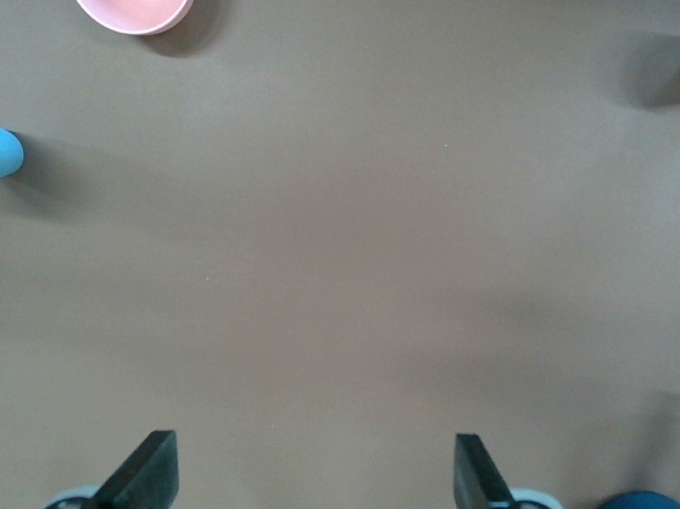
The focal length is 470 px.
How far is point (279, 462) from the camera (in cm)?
66.4
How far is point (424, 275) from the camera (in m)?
0.590
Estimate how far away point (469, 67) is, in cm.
53.1
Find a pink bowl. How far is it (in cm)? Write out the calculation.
Position in the image: (131, 6)
Edge pixels: (82, 7), (189, 7)
Apparent size = 189 - 82 = 107 px
Real size ≈ 11.3 cm
Depth = focal length · real size / apparent size = 470 · 11.3 / 107 = 49.6 cm
